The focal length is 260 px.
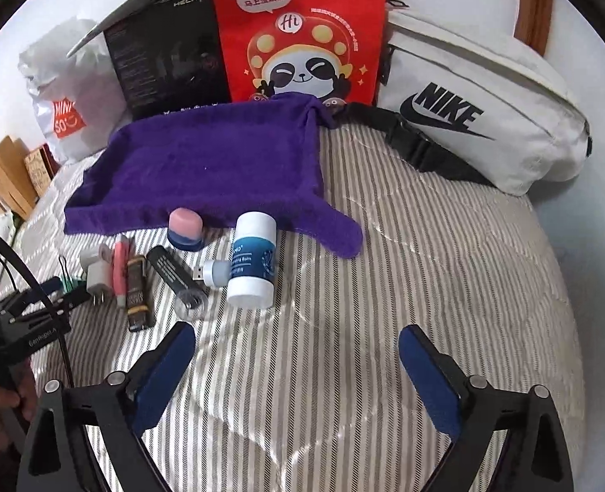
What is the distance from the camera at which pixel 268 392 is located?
16.5 cm

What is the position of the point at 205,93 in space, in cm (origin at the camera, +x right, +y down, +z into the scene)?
(-16.0, -25.7, 35.5)

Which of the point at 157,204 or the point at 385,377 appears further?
the point at 157,204

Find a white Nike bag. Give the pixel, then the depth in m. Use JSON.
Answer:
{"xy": [472, 123], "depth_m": 0.249}

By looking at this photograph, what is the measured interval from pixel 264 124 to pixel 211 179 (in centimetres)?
12.4

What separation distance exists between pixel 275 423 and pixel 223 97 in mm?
446

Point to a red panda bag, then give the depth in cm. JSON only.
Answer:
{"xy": [300, 35], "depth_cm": 26.7}

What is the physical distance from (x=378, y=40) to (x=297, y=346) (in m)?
0.387

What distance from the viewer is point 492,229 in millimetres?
247

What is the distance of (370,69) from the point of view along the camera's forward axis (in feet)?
0.999

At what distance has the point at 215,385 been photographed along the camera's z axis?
166 mm

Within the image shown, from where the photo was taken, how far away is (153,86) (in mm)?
329

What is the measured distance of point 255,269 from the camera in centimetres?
18.9

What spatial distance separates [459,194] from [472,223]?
0.047 m

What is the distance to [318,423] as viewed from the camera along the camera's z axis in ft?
0.494

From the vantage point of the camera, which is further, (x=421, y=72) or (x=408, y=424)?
(x=421, y=72)

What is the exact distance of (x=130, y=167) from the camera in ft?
1.045

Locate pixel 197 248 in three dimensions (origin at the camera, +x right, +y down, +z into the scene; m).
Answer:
(-0.100, 0.002, 0.232)

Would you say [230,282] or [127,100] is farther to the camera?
[127,100]

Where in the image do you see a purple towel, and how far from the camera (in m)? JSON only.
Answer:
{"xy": [208, 165], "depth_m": 0.302}

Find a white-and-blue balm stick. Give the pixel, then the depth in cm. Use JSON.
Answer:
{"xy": [252, 262], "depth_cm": 19.1}

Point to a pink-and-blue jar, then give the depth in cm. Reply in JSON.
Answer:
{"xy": [185, 230], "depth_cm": 21.7}
